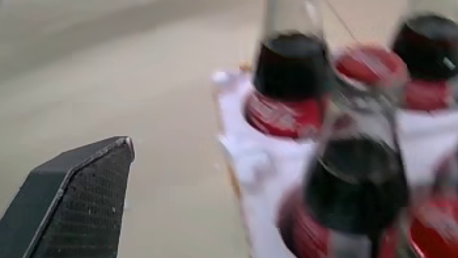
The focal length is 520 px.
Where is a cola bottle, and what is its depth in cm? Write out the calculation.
Position in the image: (287, 100)
Edges: (261, 42), (326, 50)
Span in pixels = √((326 − 261)² + (50 − 42)²) = 65 px
Real span ≈ 3.5 cm
Distance from the camera = focal length × real span / span in pixels = 520 × 3.5 / 65 = 28.0 cm
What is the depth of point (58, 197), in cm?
7.1
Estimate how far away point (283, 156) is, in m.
0.28
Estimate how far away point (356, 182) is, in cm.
20.3
